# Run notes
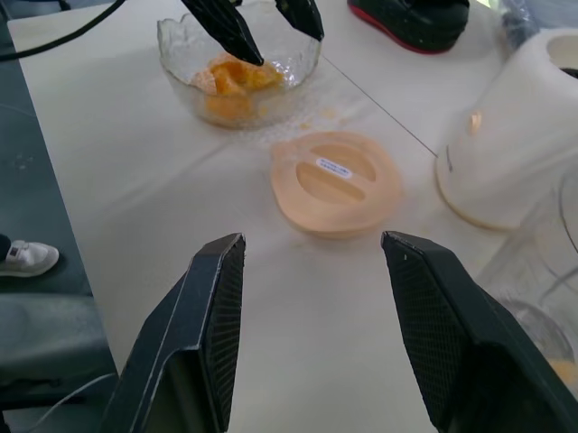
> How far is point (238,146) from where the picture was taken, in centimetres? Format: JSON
{"value_cm": 40.1}
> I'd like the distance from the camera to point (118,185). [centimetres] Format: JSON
{"value_cm": 36.1}
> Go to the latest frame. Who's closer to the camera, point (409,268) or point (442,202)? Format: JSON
{"value": "point (409,268)"}
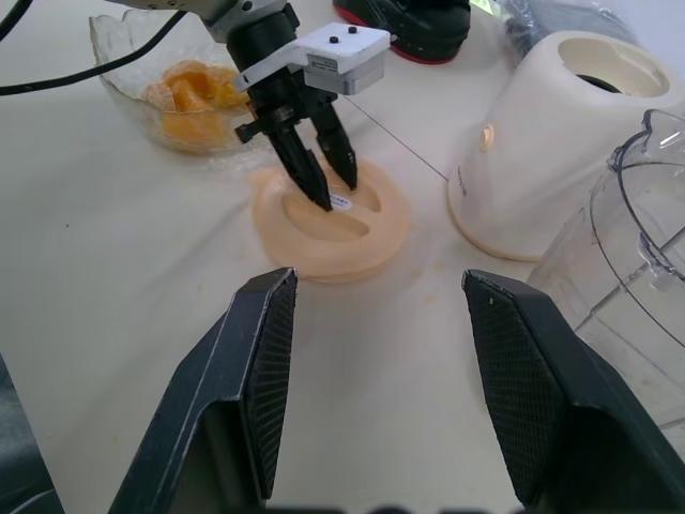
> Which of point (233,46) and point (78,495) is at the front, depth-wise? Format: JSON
{"value": "point (78,495)"}
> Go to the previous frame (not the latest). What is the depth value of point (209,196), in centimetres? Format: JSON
{"value_cm": 35.9}
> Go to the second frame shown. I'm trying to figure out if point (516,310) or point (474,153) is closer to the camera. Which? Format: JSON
{"value": "point (516,310)"}
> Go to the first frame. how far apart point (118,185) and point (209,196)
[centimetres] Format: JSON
{"value_cm": 9.5}
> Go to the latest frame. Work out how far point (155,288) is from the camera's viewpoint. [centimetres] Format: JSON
{"value_cm": 30.4}
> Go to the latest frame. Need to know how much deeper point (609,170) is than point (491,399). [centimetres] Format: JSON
{"value_cm": 9.0}
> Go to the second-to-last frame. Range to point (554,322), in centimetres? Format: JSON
{"value_cm": 19.1}
